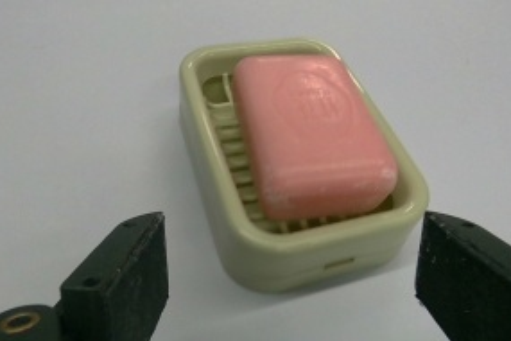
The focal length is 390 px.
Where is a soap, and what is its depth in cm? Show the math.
Position in the image: (311, 135)
Edges: (248, 149), (373, 117)
Span in pixels = sqrt((373 - 248)^2 + (149 - 117)^2) = 129 px
Real span ≈ 5.2 cm
Depth = focal length * real span / span in pixels = 390 * 5.2 / 129 = 15.7 cm
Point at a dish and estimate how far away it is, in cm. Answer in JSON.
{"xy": [293, 246], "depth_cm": 13.8}
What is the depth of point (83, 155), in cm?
19.1
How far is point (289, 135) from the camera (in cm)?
14.5
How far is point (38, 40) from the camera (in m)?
0.24
